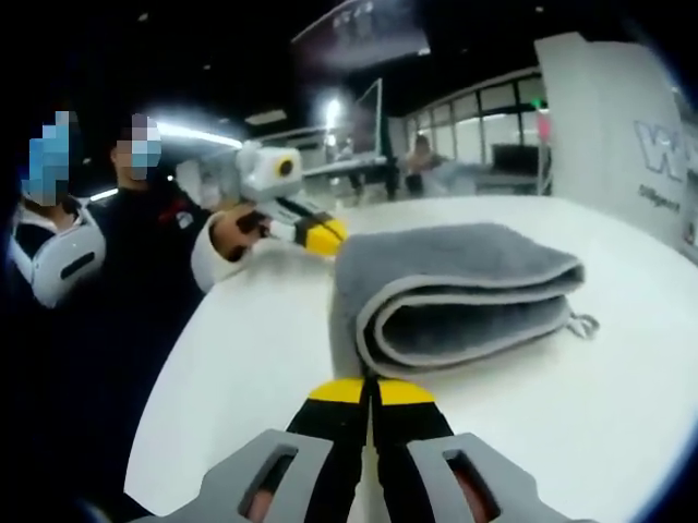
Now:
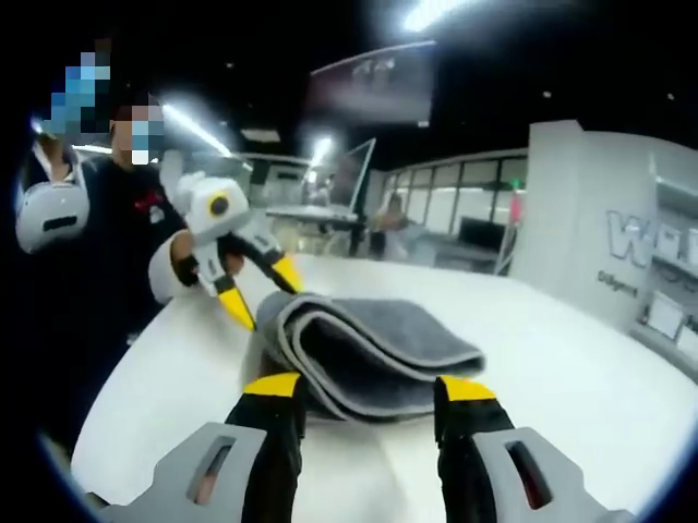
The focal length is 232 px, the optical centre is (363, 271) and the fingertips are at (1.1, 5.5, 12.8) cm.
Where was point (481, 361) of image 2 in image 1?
[581, 271]
